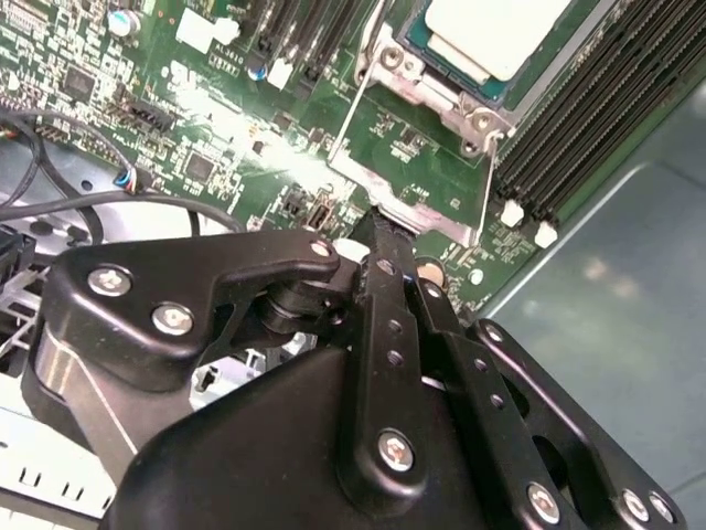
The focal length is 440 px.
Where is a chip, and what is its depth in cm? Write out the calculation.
Pixel: (79, 85)
Endpoints: (64, 79), (93, 90)
Size in the image = sqrt((93 - 64)^2 + (90 - 79)^2) = 31 px
Actual size: about 1.2 cm
Depth = focal length * actual size / size in the image = 440 * 1.2 / 31 = 17.0 cm
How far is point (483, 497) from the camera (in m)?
0.069
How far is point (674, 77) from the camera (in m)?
0.175
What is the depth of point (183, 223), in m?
0.233
